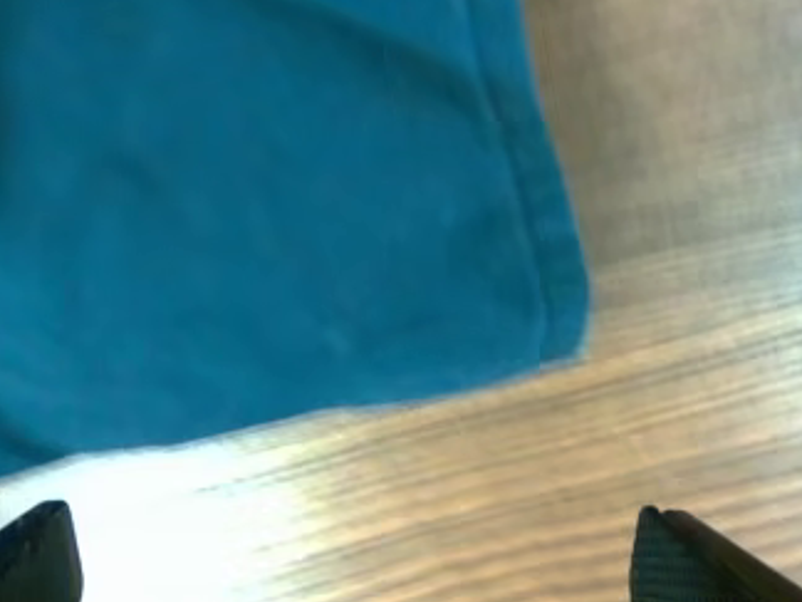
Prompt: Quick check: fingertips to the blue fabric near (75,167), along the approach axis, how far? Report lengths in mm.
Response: 108 millimeters

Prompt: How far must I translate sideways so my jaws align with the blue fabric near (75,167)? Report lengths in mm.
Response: left 71 millimeters

